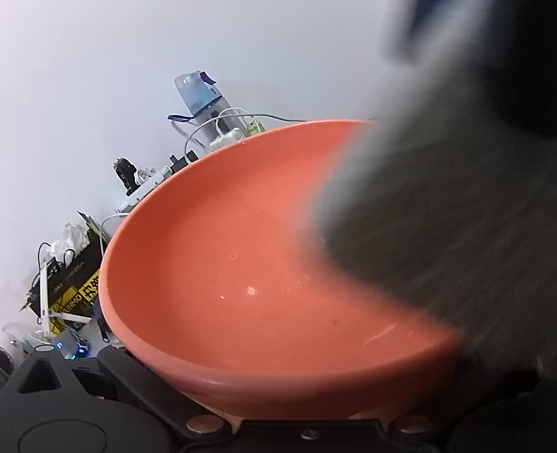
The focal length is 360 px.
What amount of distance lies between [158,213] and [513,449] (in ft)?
0.546

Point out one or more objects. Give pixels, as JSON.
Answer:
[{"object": "sponge", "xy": [483, 217]}, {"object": "orange bowl", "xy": [254, 284]}]

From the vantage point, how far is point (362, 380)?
6.6cm

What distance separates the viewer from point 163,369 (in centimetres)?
7.8

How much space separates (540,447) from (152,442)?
2.82 inches

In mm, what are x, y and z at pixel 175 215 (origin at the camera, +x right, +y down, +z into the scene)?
(-52, -6, 175)

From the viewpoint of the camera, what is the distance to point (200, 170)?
188mm

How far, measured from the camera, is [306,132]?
0.196 m

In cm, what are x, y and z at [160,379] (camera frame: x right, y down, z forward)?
(-3.0, 3.7, 7.9)

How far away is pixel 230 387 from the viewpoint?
0.230ft

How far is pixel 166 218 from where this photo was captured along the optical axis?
0.170 m

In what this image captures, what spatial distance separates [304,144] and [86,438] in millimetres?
177

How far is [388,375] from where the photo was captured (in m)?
0.066

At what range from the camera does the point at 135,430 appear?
0.057 metres
